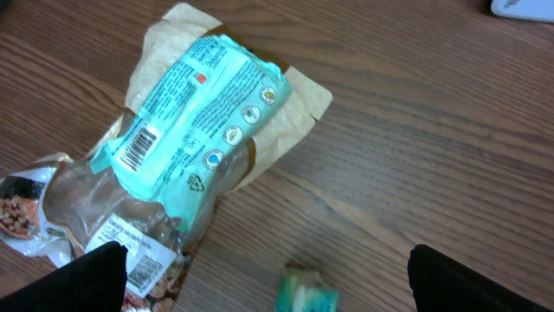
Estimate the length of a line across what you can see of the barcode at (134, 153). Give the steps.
Physical span ~ 2.3 cm
Edge pixels: (127, 165), (149, 132)
Apparent span = sqrt((149 - 127)**2 + (165 - 132)**2) = 40 px
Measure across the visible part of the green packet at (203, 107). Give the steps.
Physical span ~ 12.1 cm
Edge pixels: (142, 200), (244, 48)
Apparent span = sqrt((244 - 142)**2 + (200 - 48)**2) = 183 px
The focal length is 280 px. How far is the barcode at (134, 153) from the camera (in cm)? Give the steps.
Depth = focal length * physical span / apparent span = 280 * 2.3 / 40 = 16.1 cm
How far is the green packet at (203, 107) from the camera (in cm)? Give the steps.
Depth = focal length * physical span / apparent span = 280 * 12.1 / 183 = 18.5 cm
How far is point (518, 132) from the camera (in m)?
0.225
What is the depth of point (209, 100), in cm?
18.2
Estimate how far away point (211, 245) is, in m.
0.214
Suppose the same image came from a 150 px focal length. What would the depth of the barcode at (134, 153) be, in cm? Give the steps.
Depth = focal length * physical span / apparent span = 150 * 2.3 / 40 = 8.6 cm
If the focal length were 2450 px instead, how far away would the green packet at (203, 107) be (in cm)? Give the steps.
Depth = focal length * physical span / apparent span = 2450 * 12.1 / 183 = 162.0 cm
